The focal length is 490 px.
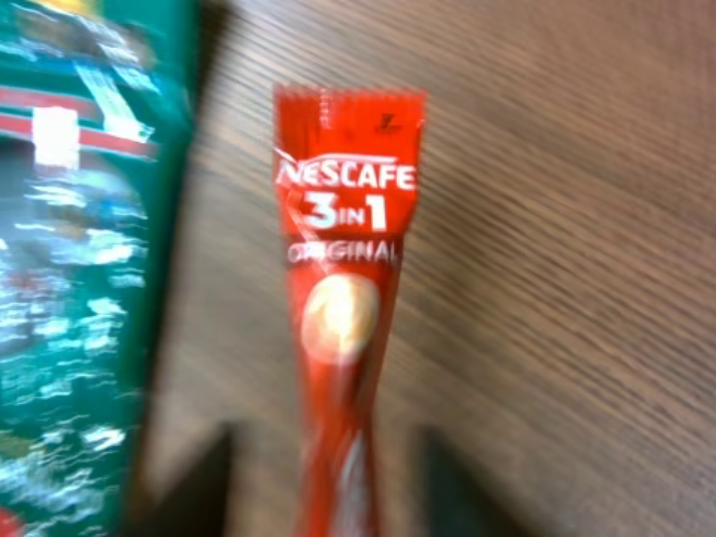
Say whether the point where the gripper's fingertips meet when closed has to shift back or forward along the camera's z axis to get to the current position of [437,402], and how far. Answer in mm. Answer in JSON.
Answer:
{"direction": "forward", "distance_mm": 55}

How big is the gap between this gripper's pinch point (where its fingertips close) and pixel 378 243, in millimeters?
42

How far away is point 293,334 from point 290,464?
4.4cm

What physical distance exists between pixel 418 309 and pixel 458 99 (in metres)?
0.063

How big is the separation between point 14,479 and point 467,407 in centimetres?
16.3

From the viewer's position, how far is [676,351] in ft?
0.441

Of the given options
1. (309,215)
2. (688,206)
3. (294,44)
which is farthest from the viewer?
(294,44)

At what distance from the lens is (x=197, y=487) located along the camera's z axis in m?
0.067

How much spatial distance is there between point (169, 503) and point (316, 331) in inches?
1.83

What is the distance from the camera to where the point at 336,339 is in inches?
3.98

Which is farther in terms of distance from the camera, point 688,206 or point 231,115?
point 231,115

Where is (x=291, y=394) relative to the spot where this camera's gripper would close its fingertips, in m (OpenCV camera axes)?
(-0.016, 0.007, 0.065)

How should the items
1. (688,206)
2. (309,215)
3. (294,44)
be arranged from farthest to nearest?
(294,44), (688,206), (309,215)

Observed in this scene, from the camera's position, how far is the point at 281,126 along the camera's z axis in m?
0.101

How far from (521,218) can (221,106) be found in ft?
0.335

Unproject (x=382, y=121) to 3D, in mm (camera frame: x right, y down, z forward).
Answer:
(5, -31, 102)

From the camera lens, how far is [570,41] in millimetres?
135

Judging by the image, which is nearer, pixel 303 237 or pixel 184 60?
pixel 303 237

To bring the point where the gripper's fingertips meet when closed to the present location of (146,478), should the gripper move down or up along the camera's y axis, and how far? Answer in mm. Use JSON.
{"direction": "down", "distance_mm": 43}

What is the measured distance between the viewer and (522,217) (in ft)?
0.462

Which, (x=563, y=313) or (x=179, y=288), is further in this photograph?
(x=179, y=288)

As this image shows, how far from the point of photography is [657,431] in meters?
0.137

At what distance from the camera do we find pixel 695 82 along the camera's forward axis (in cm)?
13.0

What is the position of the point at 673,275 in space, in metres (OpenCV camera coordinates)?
(0.084, 0.002, 0.134)

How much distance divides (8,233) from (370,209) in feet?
0.451

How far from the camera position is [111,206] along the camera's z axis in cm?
15.5

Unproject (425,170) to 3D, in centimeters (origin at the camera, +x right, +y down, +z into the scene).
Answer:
(2.0, -2.9, 14.6)
